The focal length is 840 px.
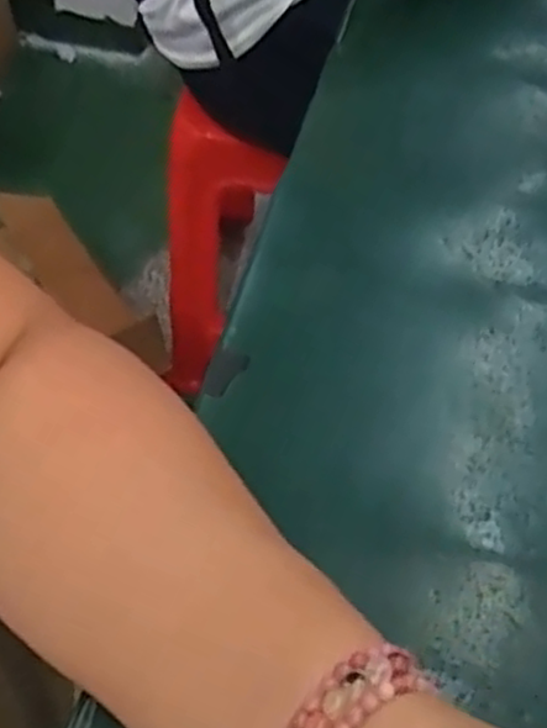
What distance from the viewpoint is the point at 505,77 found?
0.529 metres

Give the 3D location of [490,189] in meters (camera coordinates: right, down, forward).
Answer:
(0.125, -0.100, 0.461)

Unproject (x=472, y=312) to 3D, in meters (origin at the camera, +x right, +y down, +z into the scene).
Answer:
(0.101, -0.027, 0.412)

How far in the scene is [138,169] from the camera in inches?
69.81

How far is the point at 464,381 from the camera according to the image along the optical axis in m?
0.388

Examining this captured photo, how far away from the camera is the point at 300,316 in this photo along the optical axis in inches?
16.18

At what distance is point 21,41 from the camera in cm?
178.1

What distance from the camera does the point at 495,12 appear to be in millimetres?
581

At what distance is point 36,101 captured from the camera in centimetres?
176.5

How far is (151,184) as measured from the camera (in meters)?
1.777

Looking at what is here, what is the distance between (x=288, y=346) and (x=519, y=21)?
32.9 centimetres

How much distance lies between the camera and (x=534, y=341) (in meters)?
0.401

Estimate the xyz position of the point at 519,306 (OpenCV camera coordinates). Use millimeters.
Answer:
(126, -30, 414)

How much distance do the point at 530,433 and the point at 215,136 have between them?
0.663 m

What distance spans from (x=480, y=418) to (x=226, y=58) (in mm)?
519

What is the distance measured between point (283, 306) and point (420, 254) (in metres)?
0.082
